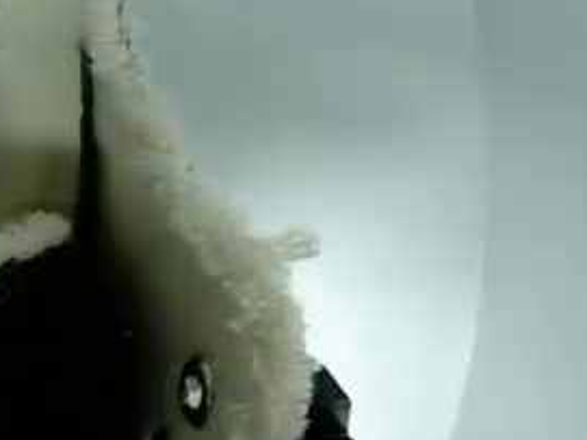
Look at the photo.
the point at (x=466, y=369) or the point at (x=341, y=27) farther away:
The point at (x=466, y=369)
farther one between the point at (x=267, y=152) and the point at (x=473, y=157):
The point at (x=473, y=157)
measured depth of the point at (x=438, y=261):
20cm
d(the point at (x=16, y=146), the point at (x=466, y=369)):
22cm
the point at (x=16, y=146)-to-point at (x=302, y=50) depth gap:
7cm
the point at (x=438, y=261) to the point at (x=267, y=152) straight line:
10cm
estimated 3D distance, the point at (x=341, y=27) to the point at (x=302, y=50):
2cm
